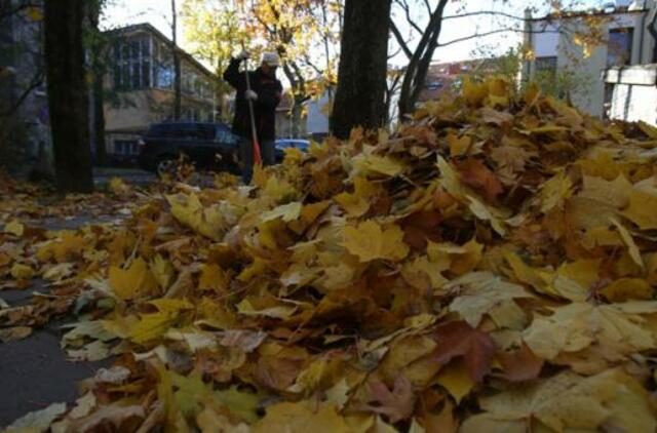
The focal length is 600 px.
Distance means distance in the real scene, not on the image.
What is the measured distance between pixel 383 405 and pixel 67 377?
908 mm

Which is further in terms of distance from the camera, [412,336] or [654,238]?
[654,238]

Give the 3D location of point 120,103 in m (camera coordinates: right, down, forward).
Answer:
(-9.47, -5.17, 27.44)

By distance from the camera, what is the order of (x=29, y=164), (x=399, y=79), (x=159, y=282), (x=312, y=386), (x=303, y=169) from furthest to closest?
(x=399, y=79) → (x=29, y=164) → (x=303, y=169) → (x=159, y=282) → (x=312, y=386)

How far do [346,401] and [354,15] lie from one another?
13.9ft

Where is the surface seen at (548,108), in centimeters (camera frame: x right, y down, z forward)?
(86, -42, 235)

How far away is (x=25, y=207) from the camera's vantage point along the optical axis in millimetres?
5277

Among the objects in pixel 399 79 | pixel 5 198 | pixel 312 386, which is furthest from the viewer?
pixel 399 79

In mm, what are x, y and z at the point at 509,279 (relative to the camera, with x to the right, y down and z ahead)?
(420, 146, 1396)

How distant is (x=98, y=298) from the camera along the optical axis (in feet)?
6.66

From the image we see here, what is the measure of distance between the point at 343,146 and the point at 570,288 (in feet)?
4.53

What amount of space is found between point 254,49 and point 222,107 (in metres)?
12.4

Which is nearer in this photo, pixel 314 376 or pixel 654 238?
pixel 314 376

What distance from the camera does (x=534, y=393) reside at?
3.31 ft

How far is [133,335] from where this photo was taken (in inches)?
62.7

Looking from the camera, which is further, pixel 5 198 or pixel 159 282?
pixel 5 198

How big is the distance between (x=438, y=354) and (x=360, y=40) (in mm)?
4042

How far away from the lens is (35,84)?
10648mm

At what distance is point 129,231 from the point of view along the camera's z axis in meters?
2.56

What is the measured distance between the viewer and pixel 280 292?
158cm

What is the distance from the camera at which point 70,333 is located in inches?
71.1

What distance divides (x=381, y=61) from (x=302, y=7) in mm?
14771

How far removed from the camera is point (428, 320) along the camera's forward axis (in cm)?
123
